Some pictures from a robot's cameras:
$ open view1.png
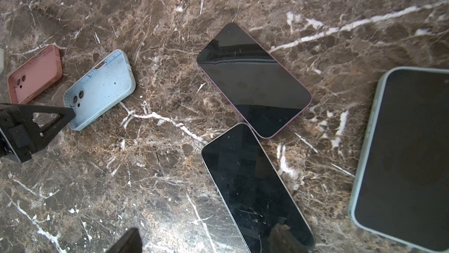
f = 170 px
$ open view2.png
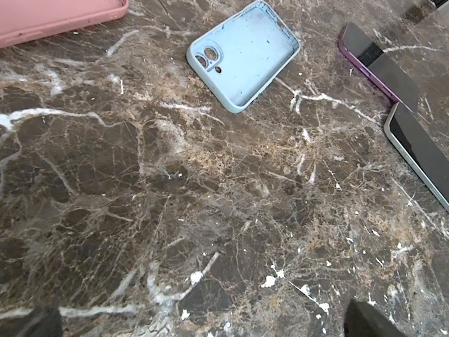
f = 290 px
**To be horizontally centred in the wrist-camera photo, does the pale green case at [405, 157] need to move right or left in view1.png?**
left

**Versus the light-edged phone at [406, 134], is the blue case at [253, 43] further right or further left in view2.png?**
left

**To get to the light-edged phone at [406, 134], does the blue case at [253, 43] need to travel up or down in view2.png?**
down

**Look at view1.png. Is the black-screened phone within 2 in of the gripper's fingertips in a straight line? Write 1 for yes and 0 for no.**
0

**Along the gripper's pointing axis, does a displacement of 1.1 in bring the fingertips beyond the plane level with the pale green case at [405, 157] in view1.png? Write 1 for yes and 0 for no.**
0

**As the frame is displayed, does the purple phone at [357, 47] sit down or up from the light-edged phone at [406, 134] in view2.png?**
up

